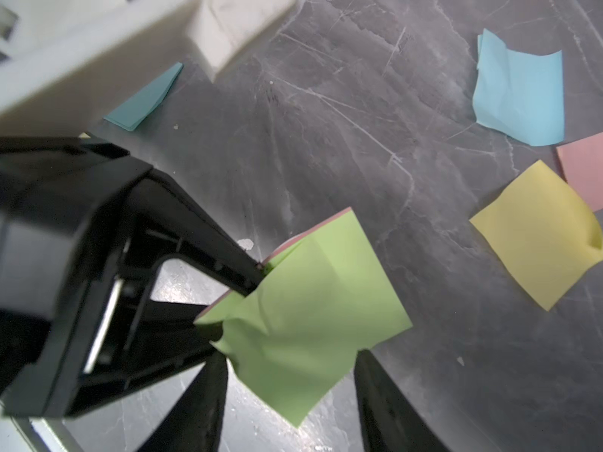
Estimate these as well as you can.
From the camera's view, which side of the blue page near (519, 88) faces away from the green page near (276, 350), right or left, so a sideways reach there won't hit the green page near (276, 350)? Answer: right
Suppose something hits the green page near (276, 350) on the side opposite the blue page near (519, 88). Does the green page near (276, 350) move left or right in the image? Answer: right
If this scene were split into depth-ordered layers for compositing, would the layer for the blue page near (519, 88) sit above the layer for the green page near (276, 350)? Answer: no
